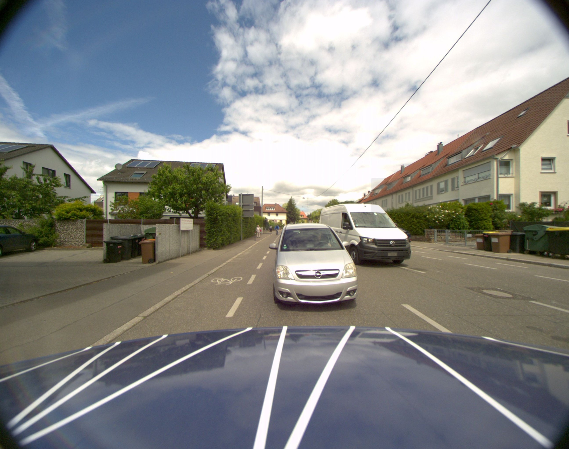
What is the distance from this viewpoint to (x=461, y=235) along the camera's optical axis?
1564cm

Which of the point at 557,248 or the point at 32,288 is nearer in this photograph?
the point at 32,288

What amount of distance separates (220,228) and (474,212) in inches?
774

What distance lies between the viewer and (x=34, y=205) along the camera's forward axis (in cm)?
1581

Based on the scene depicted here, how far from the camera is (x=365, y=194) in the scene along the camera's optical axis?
76.9 m

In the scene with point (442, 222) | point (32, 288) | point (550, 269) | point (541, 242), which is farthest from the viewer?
point (442, 222)

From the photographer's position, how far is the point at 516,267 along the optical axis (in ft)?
26.2

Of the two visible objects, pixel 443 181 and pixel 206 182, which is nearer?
pixel 206 182

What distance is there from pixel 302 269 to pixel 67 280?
7.44 metres

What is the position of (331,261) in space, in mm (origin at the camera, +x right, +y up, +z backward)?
(913, -695, -3973)

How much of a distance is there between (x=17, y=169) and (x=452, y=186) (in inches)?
1804

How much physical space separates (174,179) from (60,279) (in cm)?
790

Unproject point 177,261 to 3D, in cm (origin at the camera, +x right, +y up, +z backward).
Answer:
(-503, -161, -930)

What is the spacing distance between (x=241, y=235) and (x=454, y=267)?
1563cm

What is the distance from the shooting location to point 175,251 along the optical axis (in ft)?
31.4

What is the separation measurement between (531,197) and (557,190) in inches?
79.6

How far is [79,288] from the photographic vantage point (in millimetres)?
5375

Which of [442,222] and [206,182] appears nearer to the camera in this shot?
[206,182]

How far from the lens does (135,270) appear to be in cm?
743

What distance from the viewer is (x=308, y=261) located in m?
4.02

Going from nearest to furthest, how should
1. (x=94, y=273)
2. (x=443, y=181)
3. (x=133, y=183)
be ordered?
(x=94, y=273), (x=133, y=183), (x=443, y=181)

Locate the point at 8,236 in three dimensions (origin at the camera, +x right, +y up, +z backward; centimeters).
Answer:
(-1397, -51, -1008)

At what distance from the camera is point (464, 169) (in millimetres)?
19897
